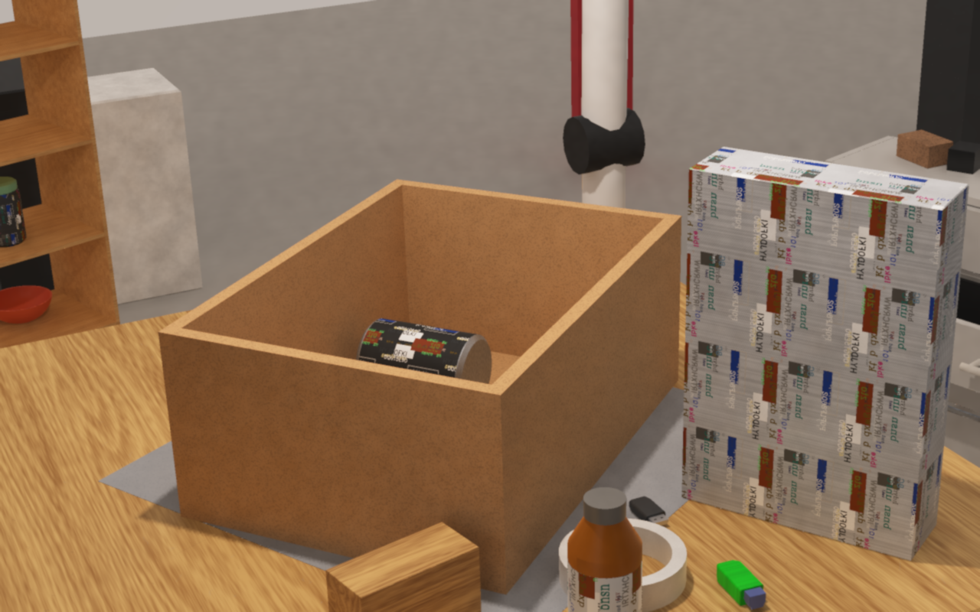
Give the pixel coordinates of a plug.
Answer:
[648,510]

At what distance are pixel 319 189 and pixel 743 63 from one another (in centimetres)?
166.7

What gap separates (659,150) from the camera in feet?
13.858

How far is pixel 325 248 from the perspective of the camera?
57.22 inches

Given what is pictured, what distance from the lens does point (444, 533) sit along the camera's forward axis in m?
1.172

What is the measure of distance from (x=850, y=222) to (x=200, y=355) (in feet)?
1.676

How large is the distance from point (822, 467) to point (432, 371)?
37.9 centimetres

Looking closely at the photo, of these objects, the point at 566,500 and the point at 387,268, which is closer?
the point at 566,500

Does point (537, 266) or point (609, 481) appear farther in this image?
point (537, 266)

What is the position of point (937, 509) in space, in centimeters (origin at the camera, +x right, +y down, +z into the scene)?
(35.9, 16.3, 127.0)

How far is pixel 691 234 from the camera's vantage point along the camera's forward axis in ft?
4.047

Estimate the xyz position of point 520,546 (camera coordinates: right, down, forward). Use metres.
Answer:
(0.023, 0.185, 1.216)

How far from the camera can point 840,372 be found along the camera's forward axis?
1.206 meters

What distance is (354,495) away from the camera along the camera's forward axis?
1233 millimetres

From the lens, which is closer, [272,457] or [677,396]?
[272,457]

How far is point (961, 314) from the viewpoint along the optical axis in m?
2.323

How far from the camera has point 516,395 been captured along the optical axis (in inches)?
45.85

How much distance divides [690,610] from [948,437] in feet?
4.266

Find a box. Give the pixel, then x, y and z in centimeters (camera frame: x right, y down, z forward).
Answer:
(820,344), at (25.2, 2.9, 120.6)
